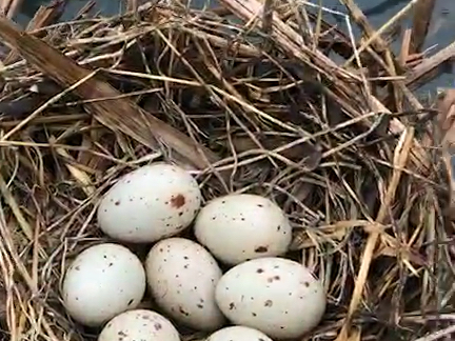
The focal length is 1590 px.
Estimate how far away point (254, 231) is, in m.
0.619
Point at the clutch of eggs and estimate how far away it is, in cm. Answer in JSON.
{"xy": [192, 291], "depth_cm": 61.7}
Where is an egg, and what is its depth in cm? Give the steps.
Position in the image: (272, 297)
Opposite edges: (216, 286), (324, 306)
Span in pixels = sqrt((324 - 216)^2 + (306 - 286)^2) = 110 px
Real span ≈ 4.2 cm
Distance from the camera = focal length * real span / span in pixels = 1590 * 4.2 / 110 = 60.7 cm
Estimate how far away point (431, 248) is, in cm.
58.2
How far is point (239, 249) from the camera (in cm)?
62.3
